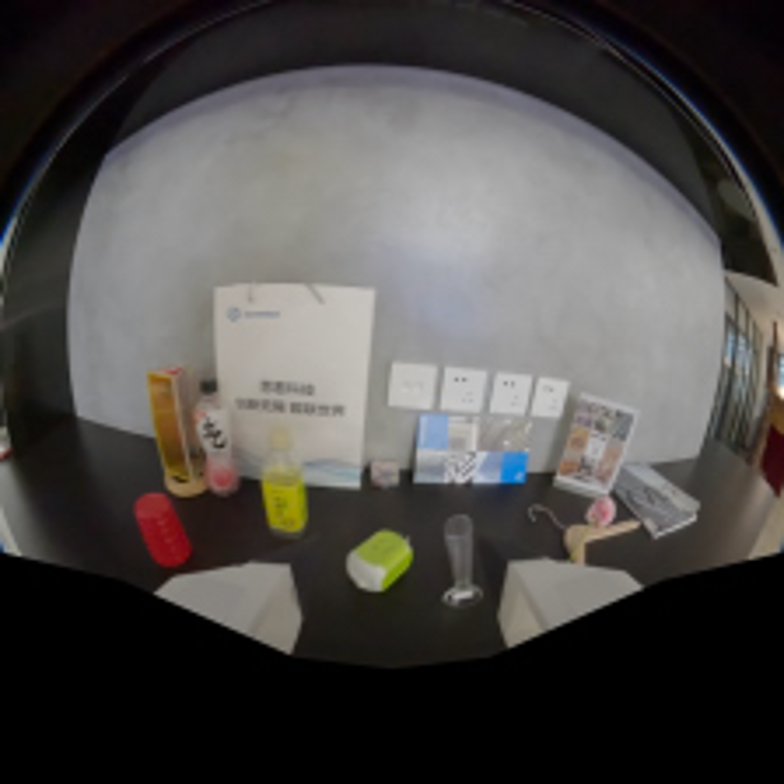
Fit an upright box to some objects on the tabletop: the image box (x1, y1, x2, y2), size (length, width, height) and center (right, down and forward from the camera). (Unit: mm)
- clear glass cylinder: [444, 514, 483, 609]; [148, 48, 35]; [94, 233, 371] mm
- green and white box: [346, 528, 413, 592]; [68, 52, 54]; [-15, 222, 339] mm

